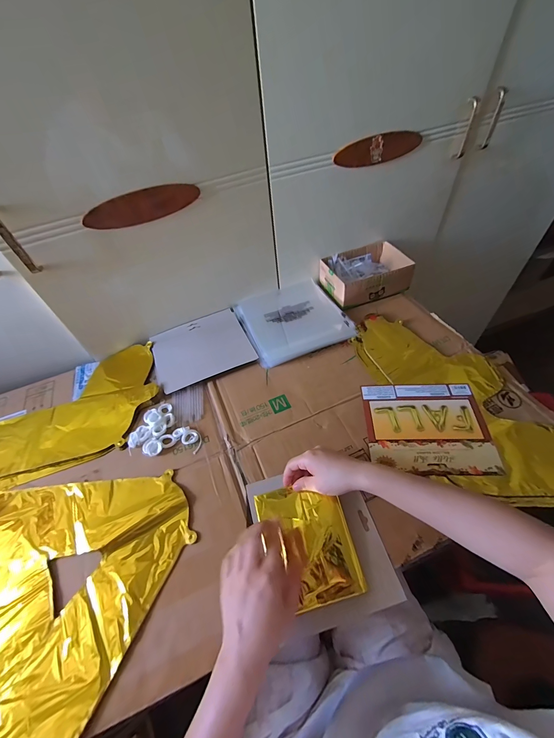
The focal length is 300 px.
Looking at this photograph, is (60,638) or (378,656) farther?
(378,656)

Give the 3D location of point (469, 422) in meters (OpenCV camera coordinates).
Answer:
(0.324, 0.090, 0.505)

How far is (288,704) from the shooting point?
410mm

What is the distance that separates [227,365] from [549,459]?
57.2cm

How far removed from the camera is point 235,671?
0.958 ft

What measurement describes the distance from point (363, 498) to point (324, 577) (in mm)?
119

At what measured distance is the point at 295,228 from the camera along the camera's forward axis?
2.354ft

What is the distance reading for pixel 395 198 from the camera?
75.0 centimetres

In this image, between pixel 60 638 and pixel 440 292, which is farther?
pixel 440 292

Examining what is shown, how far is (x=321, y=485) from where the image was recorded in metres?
0.404

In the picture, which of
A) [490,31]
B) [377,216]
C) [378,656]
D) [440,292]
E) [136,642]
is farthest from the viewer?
[440,292]

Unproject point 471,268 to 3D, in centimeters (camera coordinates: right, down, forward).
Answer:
(72.6, -37.4, 111.9)

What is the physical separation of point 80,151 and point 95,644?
1.258 m

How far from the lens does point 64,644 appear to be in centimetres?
36.6

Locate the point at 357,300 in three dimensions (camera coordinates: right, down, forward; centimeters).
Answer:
(18.7, -15.8, 69.4)

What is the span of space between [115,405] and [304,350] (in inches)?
15.34

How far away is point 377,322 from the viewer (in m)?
0.660

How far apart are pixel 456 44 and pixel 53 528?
1.074 metres

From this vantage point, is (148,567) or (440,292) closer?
(148,567)

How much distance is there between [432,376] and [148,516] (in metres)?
0.547

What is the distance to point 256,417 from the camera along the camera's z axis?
546 mm

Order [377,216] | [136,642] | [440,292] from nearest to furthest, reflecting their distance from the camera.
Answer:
[136,642] < [377,216] < [440,292]

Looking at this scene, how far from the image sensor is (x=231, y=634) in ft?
1.035
